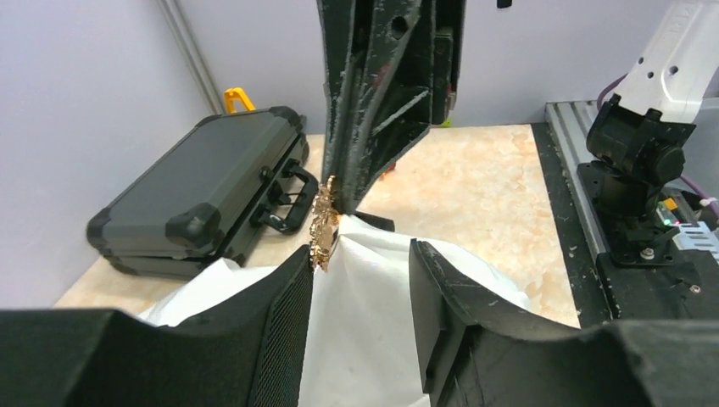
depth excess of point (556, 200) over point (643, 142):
159 mm
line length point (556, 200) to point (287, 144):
441 mm
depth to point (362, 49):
164 mm
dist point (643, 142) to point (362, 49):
362 mm
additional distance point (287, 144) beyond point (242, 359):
579 mm
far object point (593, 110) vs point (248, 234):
Point (593, 110)
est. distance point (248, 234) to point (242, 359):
497 mm
